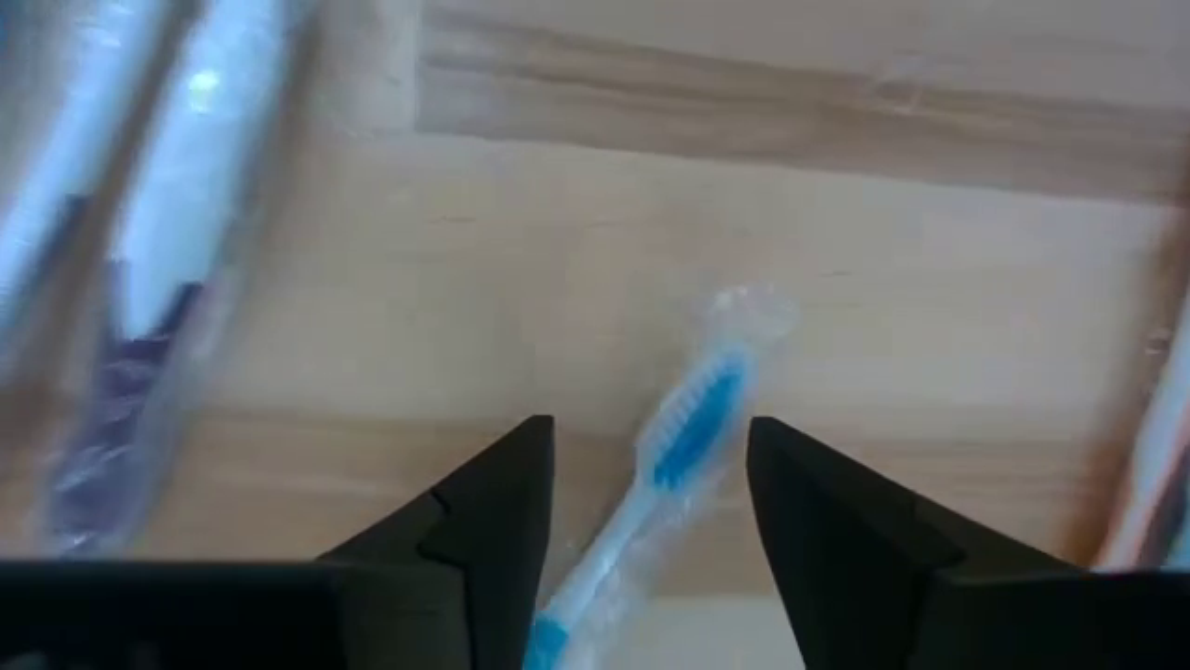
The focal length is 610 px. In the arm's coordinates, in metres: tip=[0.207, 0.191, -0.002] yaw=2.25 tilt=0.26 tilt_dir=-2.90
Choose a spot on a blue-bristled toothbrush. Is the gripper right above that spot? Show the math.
Blue-bristled toothbrush: at (679, 438)
Where the gripper would land: (642, 423)
Error right in the image: about 0.008 m
Error up in the image: about -0.003 m
Image right, in the arm's axes = (cos(yaw), sin(yaw)) = (cos(2.25), sin(2.25)) = (-0.628, 0.778)
Image up, in the arm's axes = (-sin(yaw), cos(yaw)) = (-0.778, -0.628)
Move = error right * image right + error up * image up = 0.008 * (-0.628, 0.778) + (-0.003) * (-0.778, -0.628) = (-0.003, 0.008) m
Target = tip + move = (0.207, 0.191) + (-0.003, 0.008) = (0.204, 0.199) m
Length of the move = sqrt((-0.003)^2 + 0.008^2) = 0.009 m
Lined up (within 0.02 m)? 0.009 < 0.02, so yes
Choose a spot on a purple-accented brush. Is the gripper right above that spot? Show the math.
Purple-accented brush: at (118, 354)
Where the gripper would land: (642, 423)
Error right in the image: about -0.091 m
Error up in the image: about 0.016 m
Image right, in the arm's axes = (cos(yaw), sin(yaw)) = (cos(2.25), sin(2.25)) = (-0.628, 0.778)
Image up, in the arm's axes = (-sin(yaw), cos(yaw)) = (-0.778, -0.628)
Move = error right * image right + error up * image up = -0.091 * (-0.628, 0.778) + 0.016 * (-0.778, -0.628) = (0.045, -0.081) m
Target = tip + move = (0.207, 0.191) + (0.045, -0.081) = (0.252, 0.110) m
Length of the move = sqrt(0.045^2 + (-0.081)^2) = 0.093 m
Lined up (within 0.02 m)? 0.093 >= 0.02, so no
